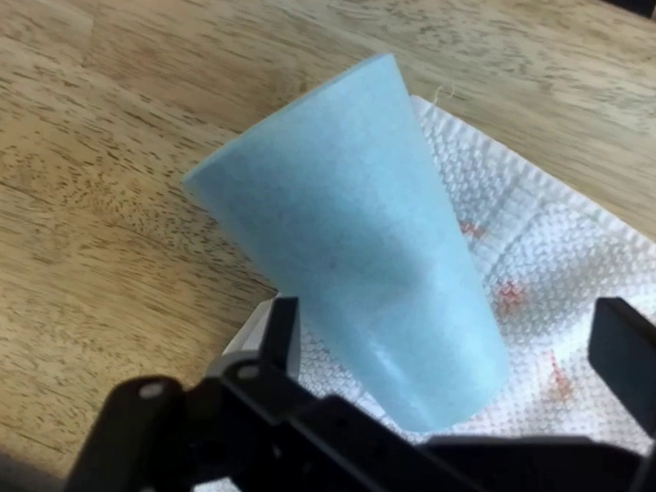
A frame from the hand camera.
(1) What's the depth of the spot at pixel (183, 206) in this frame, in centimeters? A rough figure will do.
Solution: I'd say 27 centimeters.
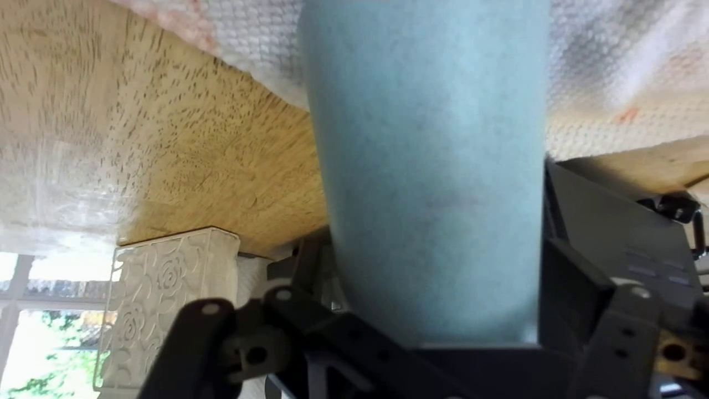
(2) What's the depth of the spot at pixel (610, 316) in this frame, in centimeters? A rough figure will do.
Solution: I'd say 10 centimeters.
